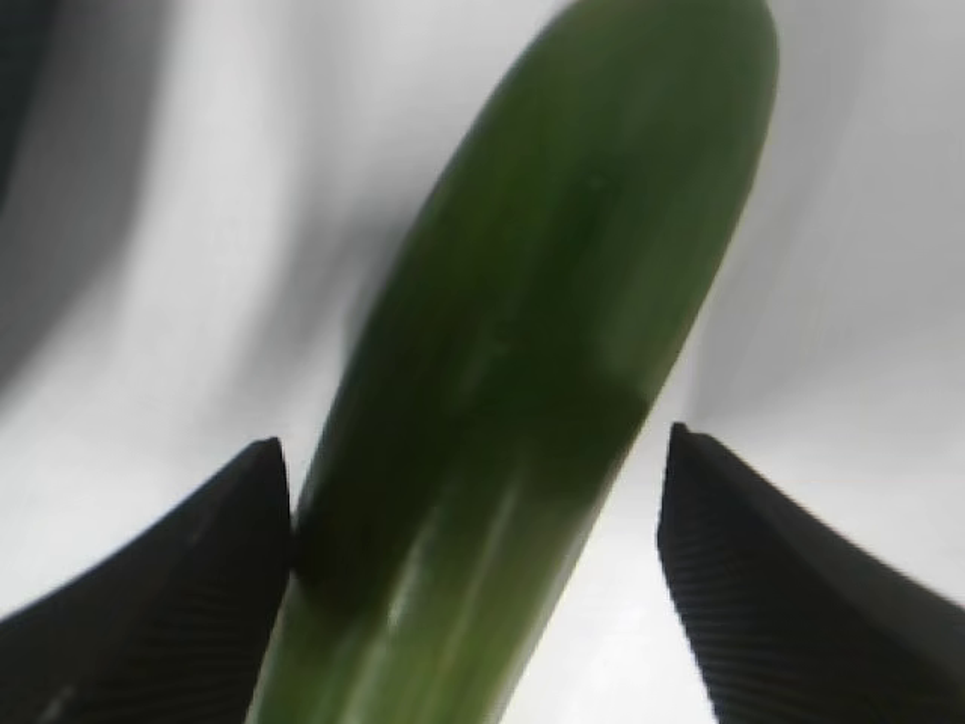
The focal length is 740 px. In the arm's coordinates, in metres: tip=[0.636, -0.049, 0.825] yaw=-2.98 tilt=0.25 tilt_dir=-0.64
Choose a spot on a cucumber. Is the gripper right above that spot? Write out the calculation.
Cucumber: pixel (531, 320)
Where the gripper would land: (478, 490)
Offset right in the picture ≈ 0.008 m
Offset up in the picture ≈ 0.031 m
Picture right, in the arm's axes = (cos(yaw), sin(yaw)) = (cos(-2.98), sin(-2.98)) = (-0.987, -0.161)
Picture up, in the arm's axes = (-sin(yaw), cos(yaw)) = (0.161, -0.987)
Move = offset right × picture right + offset up × picture up = 0.008 × (-0.987, -0.161) + 0.031 × (0.161, -0.987) = (-0.003, -0.032) m
Target = tip + move = (0.636, -0.049) + (-0.003, -0.032) = (0.633, -0.081) m
Distance to move = √((-0.003)² + (-0.032)²) = 0.032 m
Lined up (within 0.02 m)? 0.032 ≥ 0.02, so no
